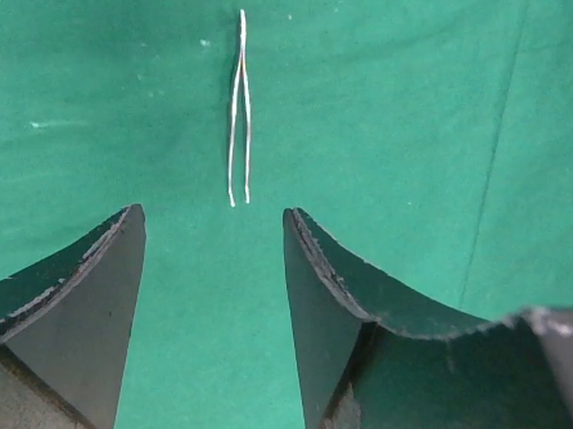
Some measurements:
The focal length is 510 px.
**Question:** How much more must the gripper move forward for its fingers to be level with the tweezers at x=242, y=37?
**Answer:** Approx. 4.0 inches

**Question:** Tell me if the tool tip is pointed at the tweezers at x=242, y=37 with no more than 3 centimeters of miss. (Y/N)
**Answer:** Y

